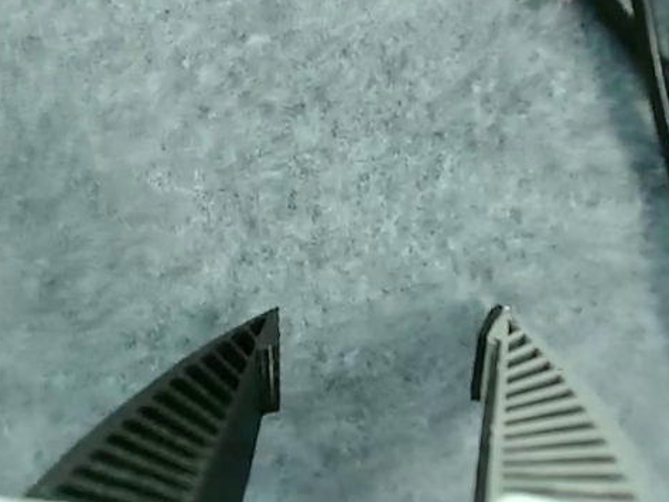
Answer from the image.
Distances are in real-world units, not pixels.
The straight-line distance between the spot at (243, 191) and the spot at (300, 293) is 2.5 cm.
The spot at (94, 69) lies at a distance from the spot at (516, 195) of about 9.6 cm.
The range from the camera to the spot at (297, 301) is 13.3 cm.
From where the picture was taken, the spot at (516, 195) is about 12.5 cm away.
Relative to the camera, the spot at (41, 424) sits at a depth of 14.4 cm.
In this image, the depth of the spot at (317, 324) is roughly 13.3 cm.
